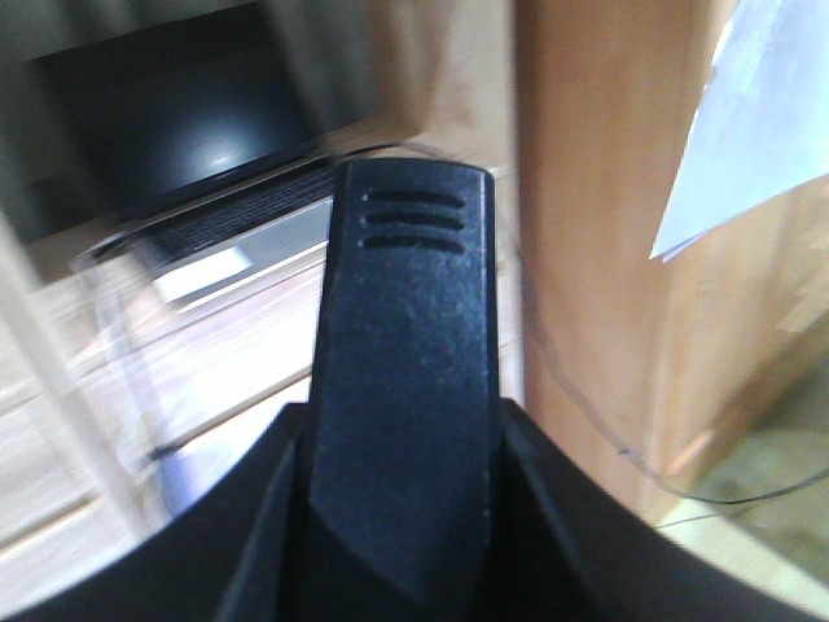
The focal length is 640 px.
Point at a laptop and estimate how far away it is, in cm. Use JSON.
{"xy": [183, 115], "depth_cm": 84.9}
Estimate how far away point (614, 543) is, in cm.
7.0
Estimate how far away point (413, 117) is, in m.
0.991
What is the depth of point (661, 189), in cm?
82.2
